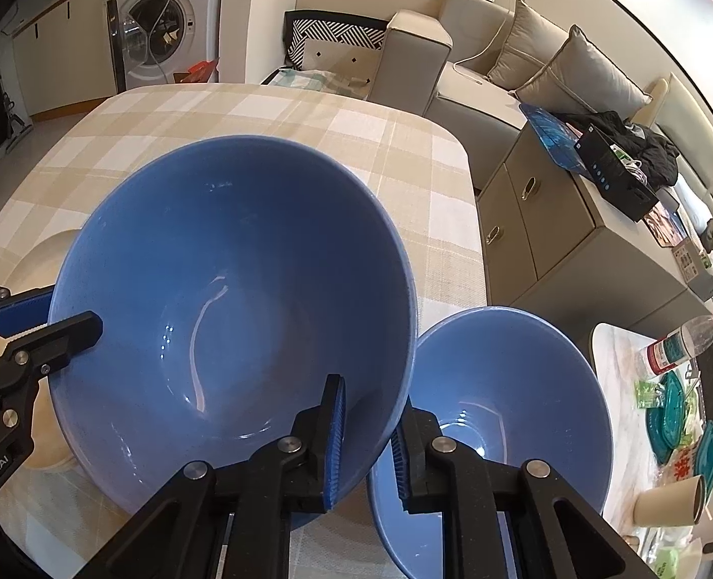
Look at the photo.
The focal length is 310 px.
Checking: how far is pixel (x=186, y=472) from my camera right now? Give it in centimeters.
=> Estimated at 5.9 cm.
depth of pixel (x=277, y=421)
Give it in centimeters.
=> Estimated at 15.6 cm.
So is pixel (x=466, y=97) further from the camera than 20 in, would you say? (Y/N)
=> Y
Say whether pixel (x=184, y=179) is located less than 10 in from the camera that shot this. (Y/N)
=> Y
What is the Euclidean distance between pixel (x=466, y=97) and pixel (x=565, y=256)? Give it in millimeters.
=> roughly 683 mm
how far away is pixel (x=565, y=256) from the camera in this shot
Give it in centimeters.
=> 44.1 cm from the camera.
